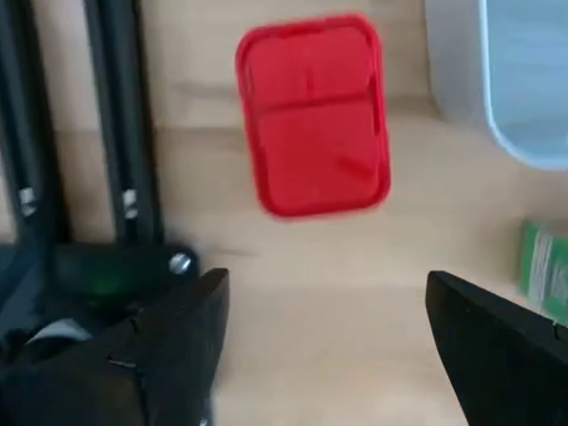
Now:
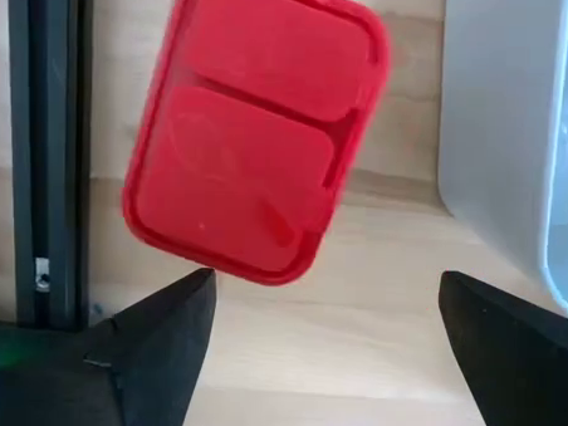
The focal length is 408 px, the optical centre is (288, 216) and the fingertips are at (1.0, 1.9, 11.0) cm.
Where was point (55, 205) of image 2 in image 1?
[134, 149]
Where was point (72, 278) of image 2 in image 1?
[151, 207]
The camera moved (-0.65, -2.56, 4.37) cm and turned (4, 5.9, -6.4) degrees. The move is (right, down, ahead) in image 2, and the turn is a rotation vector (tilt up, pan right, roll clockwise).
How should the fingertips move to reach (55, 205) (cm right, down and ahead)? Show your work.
Same point in image 1: (134, 149)
Lens distortion: small
With the camera's turn undone = (134, 149) rotated by (-4, -5.9, 6.4) degrees = (93, 156)
Disparity in y = 156 - 205 = -49 px
Pixels from centre = 156 - 216 = -60 px
Depth = (focal length * move down - pixels from centre * move ahead) / disparity = (408 * (-2.56) - (-60) * 4.37) / (-49) = (-1044.48 - (-262.2)) / (-49) = -782.28 / (-49) = 16.0 cm
Right of the camera = (x - centre x) * depth / focal length = (55 - 288) * 16.0 / 408 = -9.1 cm
Down from the camera = (y - centre y) * depth / focal length = (205 - 216) * 16.0 / 408 = -0.4 cm
Offset = (right, down, depth) - fingertips = (-9.1, -0.4, 16.0) - (1.0, 1.9, 11.0) = (-10.1, -2.3, 5.0) cm
Is that point where the fingertips would close? no
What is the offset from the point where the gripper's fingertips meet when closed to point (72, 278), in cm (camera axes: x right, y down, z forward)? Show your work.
Same point in image 1: (151, 207)
Lens distortion: small
With the camera's turn undone = (151, 207) rotated by (-4, -5.9, 6.4) degrees = (103, 217)
Disparity in y = 217 - 278 = -61 px
Pixels from centre = 217 - 216 = 1 px
Depth = (focal length * move down - pixels from centre * move ahead) / disparity = (408 * (-2.56) - 1 * 4.37) / (-61) = (-1044.48 - 4.37) / (-61) = -1048.85 / (-61) = 17.2 cm
Right of the camera = (x - centre x) * depth / focal length = (72 - 288) * 17.2 / 408 = -9.1 cm
Down from the camera = (y - centre y) * depth / focal length = (278 - 216) * 17.2 / 408 = 2.6 cm
Offset = (right, down, depth) - fingertips = (-9.1, 2.6, 17.2) - (1.0, 1.9, 11.0) = (-10.1, 0.7, 6.2) cm
Is that point where the fingertips would close? no
